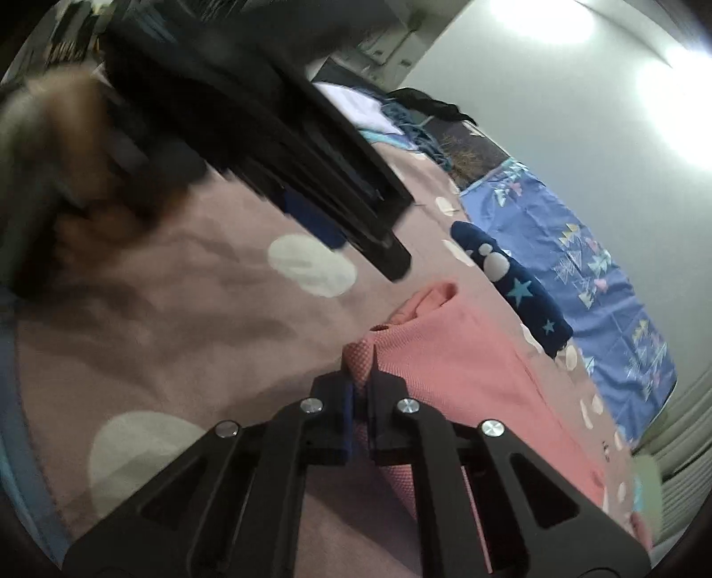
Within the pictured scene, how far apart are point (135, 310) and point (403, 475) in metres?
0.144

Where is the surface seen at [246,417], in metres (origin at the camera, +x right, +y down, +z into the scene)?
(-0.048, 0.060, 0.102)

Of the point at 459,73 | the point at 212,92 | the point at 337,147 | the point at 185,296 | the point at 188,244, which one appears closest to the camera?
the point at 212,92

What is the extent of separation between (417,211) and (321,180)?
50.4 cm

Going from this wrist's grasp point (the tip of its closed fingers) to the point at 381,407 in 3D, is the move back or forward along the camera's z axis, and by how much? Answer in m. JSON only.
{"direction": "back", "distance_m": 0.045}

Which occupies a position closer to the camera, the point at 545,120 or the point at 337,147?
the point at 337,147

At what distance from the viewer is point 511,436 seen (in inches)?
2.43

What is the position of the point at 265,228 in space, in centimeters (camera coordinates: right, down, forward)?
(-7.1, -4.1, 20.4)

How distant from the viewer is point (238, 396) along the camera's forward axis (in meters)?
0.107

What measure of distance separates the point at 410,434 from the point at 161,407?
0.319 feet

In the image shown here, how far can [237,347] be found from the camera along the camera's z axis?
126 mm

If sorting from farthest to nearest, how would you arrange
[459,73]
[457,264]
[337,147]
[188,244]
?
[459,73], [457,264], [188,244], [337,147]

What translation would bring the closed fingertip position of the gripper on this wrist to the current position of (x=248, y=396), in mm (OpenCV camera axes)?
(-50, 16, -19)

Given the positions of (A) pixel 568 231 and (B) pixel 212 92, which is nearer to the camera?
(B) pixel 212 92

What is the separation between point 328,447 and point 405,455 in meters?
0.023

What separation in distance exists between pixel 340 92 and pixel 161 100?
891 millimetres

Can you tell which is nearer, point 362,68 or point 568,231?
point 568,231

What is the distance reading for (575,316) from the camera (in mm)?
833

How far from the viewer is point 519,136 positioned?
110.8 centimetres

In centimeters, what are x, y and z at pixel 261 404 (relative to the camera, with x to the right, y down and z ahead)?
(-4.3, 5.7, 11.1)

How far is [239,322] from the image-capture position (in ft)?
0.449

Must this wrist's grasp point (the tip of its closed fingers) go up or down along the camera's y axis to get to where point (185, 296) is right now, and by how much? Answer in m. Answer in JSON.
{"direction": "up", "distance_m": 0.028}

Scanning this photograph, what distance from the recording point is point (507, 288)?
48.2 cm

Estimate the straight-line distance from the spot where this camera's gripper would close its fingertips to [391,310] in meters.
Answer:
0.093

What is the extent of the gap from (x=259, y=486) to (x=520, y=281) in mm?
547

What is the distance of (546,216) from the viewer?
95.6cm

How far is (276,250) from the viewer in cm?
19.4
